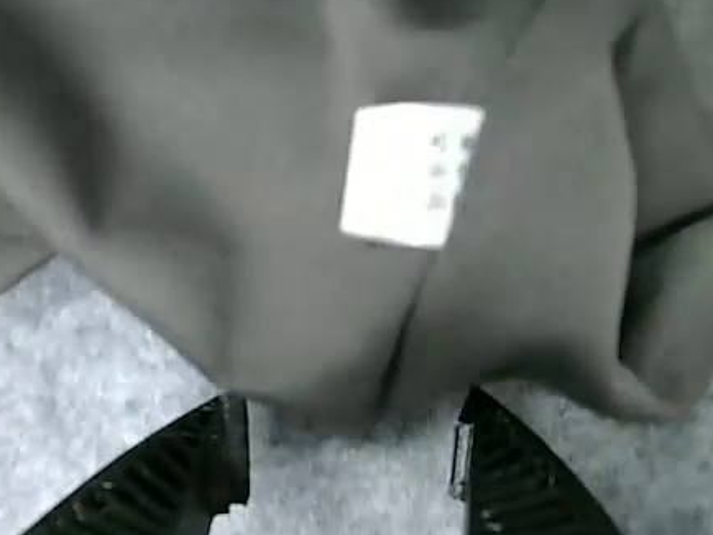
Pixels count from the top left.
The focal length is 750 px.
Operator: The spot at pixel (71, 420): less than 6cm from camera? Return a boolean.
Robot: False
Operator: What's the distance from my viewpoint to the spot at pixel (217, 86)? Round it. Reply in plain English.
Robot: 10cm, roughly.
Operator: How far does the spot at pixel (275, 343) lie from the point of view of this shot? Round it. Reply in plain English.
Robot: That's 11cm.
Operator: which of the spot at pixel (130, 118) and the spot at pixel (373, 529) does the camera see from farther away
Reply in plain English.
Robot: The spot at pixel (373, 529) is the farther one.
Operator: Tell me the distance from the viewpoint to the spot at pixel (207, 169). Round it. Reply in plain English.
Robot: Maybe 10cm.
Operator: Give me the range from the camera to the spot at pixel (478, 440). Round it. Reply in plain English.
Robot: It's roughly 12cm from the lens.
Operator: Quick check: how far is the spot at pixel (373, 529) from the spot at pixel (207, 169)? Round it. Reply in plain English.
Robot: I get 7cm.
